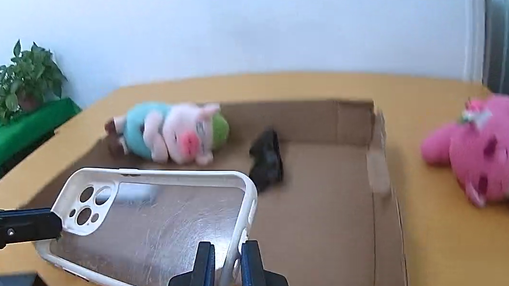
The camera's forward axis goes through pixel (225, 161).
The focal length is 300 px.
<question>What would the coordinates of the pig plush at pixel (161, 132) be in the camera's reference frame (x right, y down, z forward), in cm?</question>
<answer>(-10.7, -6.5, 47.1)</answer>
